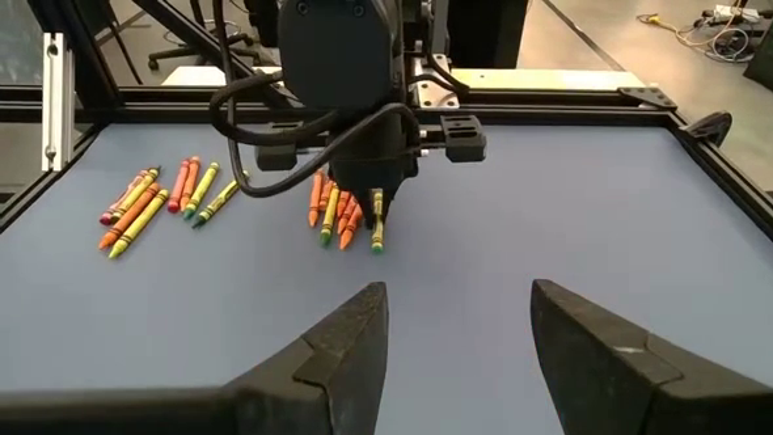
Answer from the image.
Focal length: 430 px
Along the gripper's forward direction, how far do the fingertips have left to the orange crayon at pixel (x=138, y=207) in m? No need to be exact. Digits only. 0.29
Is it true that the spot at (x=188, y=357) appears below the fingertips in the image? yes
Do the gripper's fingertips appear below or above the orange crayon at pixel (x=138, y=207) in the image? below
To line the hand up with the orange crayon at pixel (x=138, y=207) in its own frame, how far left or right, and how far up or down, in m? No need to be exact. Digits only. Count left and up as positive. (0.28, -0.06)
